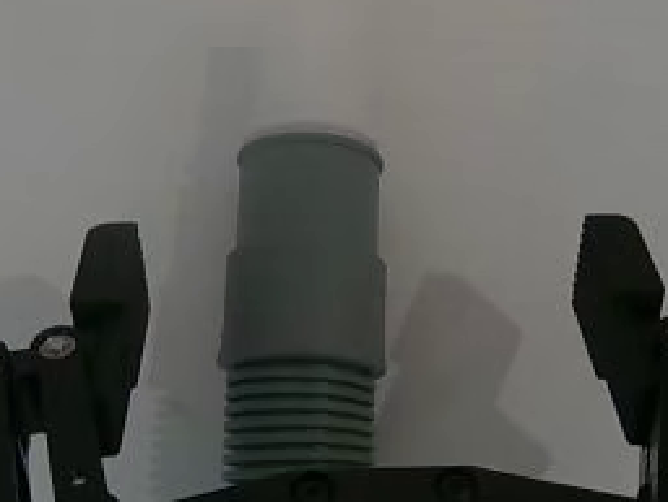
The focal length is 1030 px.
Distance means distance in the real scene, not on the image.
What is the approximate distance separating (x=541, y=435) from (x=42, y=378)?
0.291 feet

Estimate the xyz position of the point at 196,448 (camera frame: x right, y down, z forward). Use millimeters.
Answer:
(-24, 34, 182)

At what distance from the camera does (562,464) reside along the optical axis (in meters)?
0.184

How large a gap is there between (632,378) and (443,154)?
0.217ft

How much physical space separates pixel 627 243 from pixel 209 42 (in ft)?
0.299

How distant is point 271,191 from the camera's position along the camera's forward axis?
164 mm

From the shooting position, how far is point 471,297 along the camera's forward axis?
0.190 m

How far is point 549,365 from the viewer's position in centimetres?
18.9

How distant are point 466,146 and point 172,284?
0.203 feet

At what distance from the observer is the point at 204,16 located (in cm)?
20.1

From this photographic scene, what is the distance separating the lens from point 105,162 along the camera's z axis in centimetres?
19.4

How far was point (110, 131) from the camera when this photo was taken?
7.69 inches

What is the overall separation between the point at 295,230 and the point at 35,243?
0.058 metres

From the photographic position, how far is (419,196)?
19.4cm

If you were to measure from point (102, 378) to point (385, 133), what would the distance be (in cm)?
7.8

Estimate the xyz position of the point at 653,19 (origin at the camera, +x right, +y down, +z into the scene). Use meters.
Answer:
(0.068, -0.050, 0.215)

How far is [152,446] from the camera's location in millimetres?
181

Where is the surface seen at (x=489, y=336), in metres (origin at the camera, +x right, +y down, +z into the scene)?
(0.028, 0.015, 0.188)
